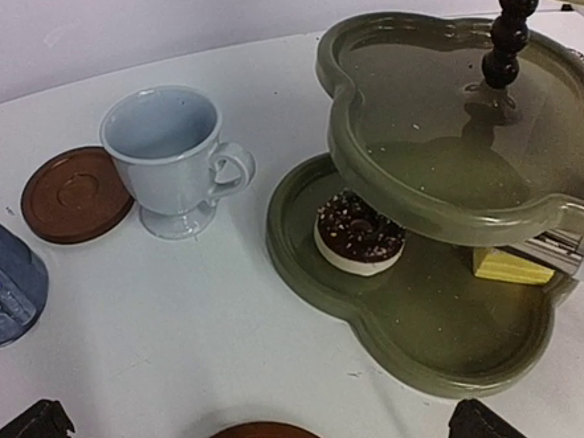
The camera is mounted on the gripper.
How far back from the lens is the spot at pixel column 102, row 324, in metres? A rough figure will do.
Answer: Maybe 0.30 m.
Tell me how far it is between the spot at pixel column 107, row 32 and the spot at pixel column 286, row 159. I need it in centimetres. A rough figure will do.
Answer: The distance is about 29 cm.
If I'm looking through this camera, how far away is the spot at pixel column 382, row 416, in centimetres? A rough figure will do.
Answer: About 27 cm.
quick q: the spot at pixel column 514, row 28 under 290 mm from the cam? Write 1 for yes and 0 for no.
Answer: 1
